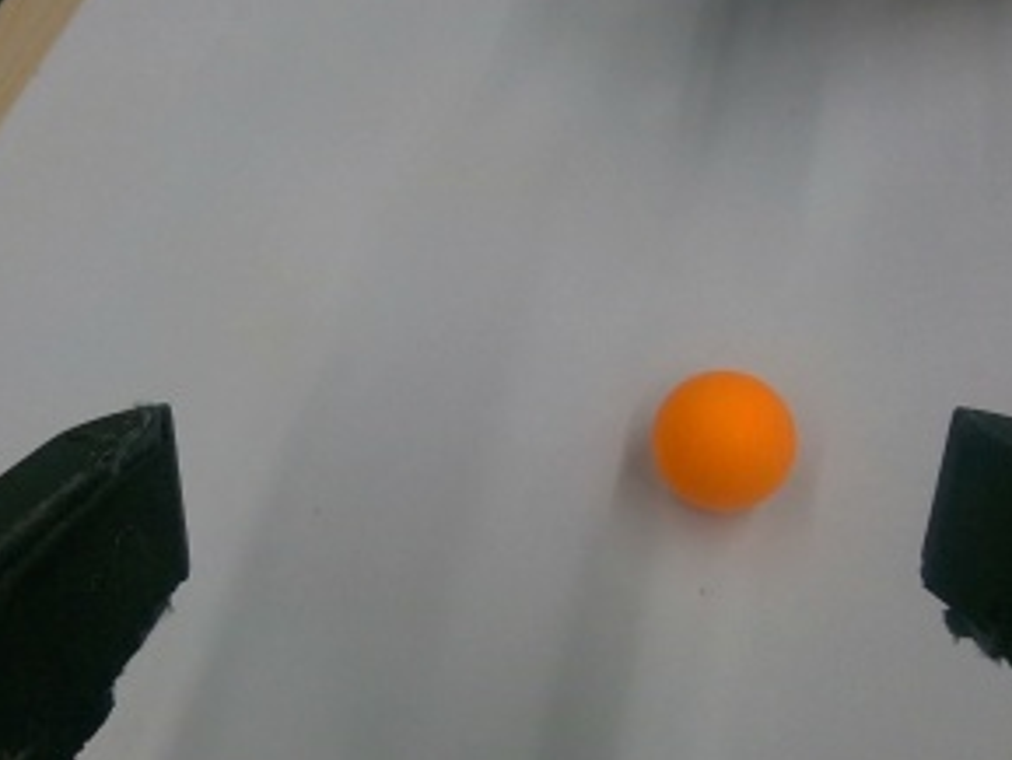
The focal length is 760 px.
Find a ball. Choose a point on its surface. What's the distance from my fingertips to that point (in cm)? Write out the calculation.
Where the fingertips would meet: pixel (551, 432), depth ≈ 11.4 cm
Ball: pixel (723, 439), depth ≈ 20.6 cm
Ahead = object depth − fingertip depth = 20.6 − 11.4 = 9.2 cm
Right of the fingertips ≈ 5.4 cm
Down from the fingertips ≈ 0.8 cm
Distance = √(ahead² + right² + down²) = √(9.2² + 5.4² + 0.8²) = 10.7 cm
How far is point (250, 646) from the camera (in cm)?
24.7
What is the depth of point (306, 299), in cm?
30.5
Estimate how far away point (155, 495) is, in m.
0.08
